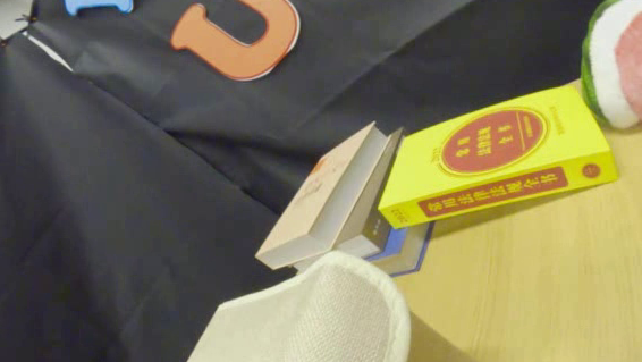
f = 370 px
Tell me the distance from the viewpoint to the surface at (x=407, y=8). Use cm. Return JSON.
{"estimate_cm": 60.3}
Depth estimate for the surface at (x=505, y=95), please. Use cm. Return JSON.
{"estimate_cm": 61.9}
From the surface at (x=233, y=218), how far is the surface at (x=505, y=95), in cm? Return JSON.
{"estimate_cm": 81.8}
